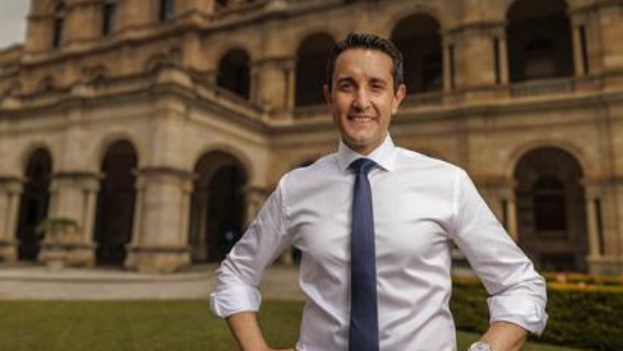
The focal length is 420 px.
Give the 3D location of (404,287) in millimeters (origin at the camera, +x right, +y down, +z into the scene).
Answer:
(326, 389, 1445)

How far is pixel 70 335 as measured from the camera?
6.81 m

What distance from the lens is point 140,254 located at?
49.7ft

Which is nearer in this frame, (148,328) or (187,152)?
(148,328)

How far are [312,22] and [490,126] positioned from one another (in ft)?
31.4

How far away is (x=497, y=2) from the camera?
16.8 m

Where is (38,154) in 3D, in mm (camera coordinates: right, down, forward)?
(-14998, -1160, 24461)

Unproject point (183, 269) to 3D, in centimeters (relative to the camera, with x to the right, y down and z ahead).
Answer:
(-461, 343, 1566)

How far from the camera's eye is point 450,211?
1480 mm

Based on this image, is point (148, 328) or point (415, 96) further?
point (415, 96)

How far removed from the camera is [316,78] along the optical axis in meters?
22.4

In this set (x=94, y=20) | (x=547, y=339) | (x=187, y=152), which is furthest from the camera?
(x=94, y=20)

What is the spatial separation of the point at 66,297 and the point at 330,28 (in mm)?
14959

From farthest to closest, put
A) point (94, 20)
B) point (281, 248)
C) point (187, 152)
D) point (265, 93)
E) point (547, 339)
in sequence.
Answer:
1. point (94, 20)
2. point (265, 93)
3. point (187, 152)
4. point (547, 339)
5. point (281, 248)

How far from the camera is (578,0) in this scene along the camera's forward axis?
15567 millimetres

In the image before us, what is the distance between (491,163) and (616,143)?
13.1ft

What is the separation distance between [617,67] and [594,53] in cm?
103

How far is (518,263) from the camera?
1.41 metres

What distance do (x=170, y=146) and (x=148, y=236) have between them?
3232mm

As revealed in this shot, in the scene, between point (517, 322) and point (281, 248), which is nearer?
point (517, 322)

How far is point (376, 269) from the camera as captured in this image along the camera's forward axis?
1.44 metres

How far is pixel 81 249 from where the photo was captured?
16.6 m

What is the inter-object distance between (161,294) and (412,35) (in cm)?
1596
